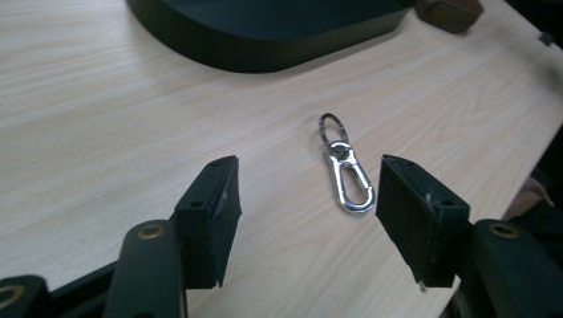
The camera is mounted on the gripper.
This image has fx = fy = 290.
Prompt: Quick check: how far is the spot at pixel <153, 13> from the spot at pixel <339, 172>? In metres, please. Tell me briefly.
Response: About 0.148 m.

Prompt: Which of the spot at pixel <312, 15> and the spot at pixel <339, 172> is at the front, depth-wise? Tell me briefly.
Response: The spot at pixel <339, 172>.

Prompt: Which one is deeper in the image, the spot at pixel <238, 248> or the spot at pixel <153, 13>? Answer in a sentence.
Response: It would be the spot at pixel <153, 13>.

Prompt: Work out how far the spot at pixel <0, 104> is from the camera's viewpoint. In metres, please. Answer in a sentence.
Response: That's 0.138 m.

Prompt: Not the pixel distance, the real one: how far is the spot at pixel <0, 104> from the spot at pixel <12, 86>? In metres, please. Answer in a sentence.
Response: I'd say 0.011 m.

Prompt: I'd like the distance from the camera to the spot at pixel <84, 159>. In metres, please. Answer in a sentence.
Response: I'd say 0.138 m.

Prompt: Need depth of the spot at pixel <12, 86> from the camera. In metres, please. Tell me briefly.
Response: Around 0.143 m.

